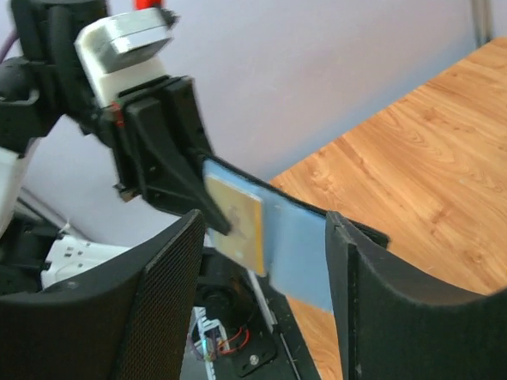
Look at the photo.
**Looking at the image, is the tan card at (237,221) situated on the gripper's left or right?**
left

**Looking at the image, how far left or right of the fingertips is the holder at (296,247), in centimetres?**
1.8 cm right

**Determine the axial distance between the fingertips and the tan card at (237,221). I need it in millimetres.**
~77 mm

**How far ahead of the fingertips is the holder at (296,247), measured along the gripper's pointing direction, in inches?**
~2.0 in

